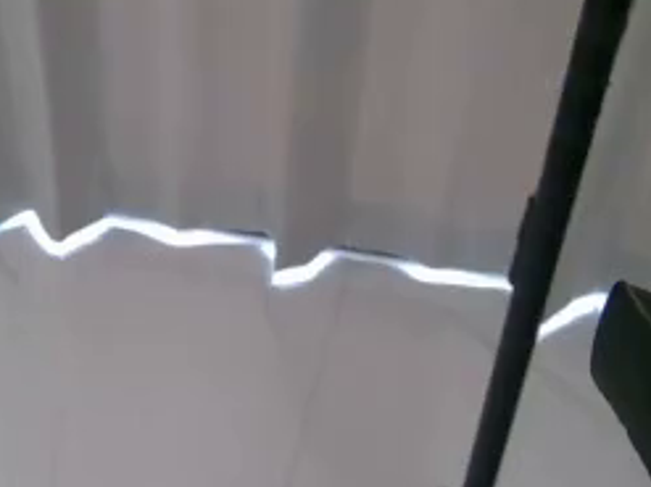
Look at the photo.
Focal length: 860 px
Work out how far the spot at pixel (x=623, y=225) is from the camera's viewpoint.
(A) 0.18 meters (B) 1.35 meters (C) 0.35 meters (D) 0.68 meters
B

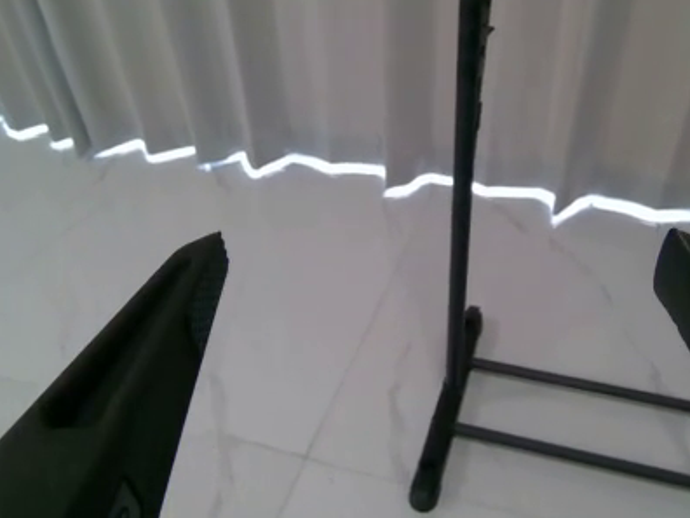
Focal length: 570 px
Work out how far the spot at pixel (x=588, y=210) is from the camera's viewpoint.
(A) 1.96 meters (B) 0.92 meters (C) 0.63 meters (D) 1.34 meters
D

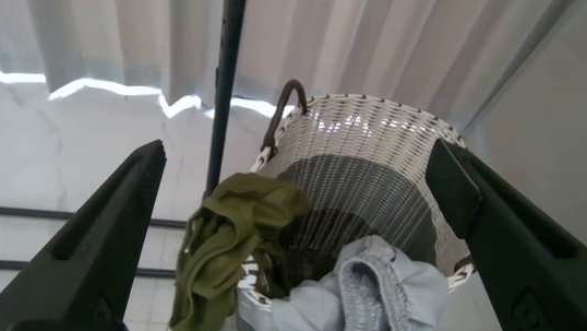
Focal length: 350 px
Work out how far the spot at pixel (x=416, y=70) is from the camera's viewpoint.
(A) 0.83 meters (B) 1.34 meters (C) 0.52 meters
B

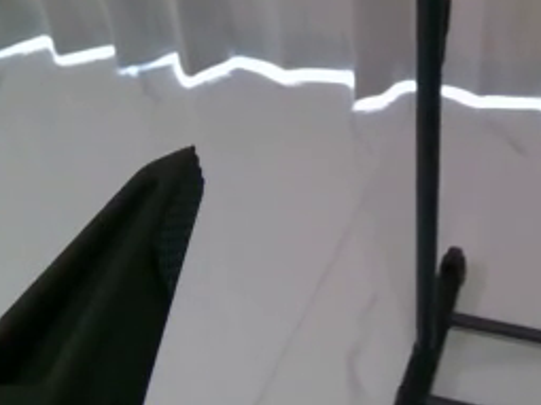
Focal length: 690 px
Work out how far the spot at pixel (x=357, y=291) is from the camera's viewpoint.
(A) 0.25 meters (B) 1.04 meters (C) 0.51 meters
B

